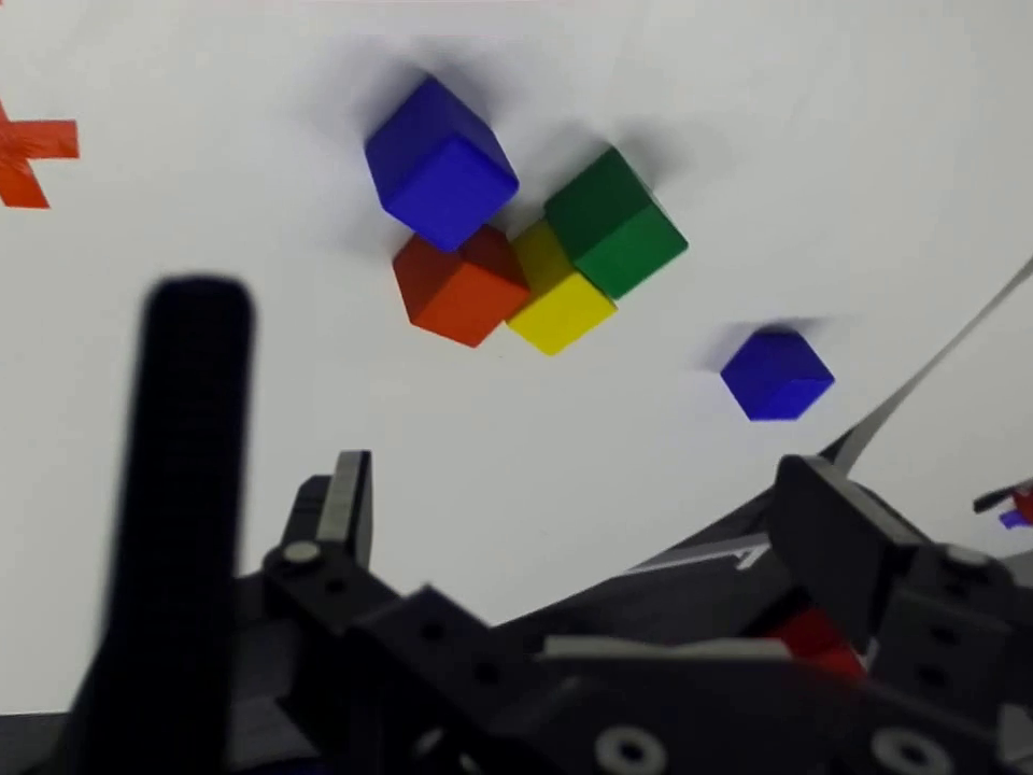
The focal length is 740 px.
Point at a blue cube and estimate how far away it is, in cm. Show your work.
Location: (441, 166)
Edges: (384, 119), (490, 218)
Size in the image = sqrt((490 - 384)^2 + (218 - 119)^2) = 145 px
Actual size: about 6.9 cm
Distance = focal length * actual size / size in the image = 740 * 6.9 / 145 = 35.2 cm
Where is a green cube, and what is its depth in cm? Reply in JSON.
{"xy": [614, 225], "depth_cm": 38.2}
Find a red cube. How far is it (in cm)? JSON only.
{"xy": [461, 289], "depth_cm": 38.6}
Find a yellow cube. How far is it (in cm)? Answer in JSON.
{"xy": [556, 307], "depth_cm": 41.5}
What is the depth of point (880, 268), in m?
0.549
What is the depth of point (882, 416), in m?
0.740
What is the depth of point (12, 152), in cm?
32.4
